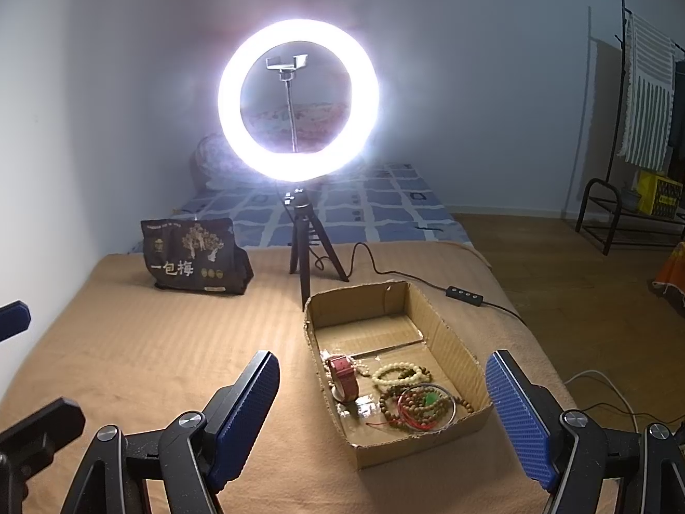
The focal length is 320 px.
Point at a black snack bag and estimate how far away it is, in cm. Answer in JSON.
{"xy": [194, 255], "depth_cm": 53.5}
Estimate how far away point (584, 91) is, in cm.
152.1
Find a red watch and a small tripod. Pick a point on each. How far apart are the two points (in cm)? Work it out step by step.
Red watch: pixel (343, 374), depth: about 34.2 cm
Small tripod: pixel (300, 222), depth: about 51.9 cm
Gap in the image plane: about 21.6 cm
Depth gap = 51.9 - 34.2 = 17.7 cm
Total distance = sqrt(gap in the image plane^2 + depth gap^2) = sqrt(21.6^2 + 17.7^2) = 27.9 cm
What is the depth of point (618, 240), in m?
1.63
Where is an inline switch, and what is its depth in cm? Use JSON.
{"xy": [465, 295], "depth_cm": 56.2}
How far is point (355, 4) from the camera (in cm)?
122.3
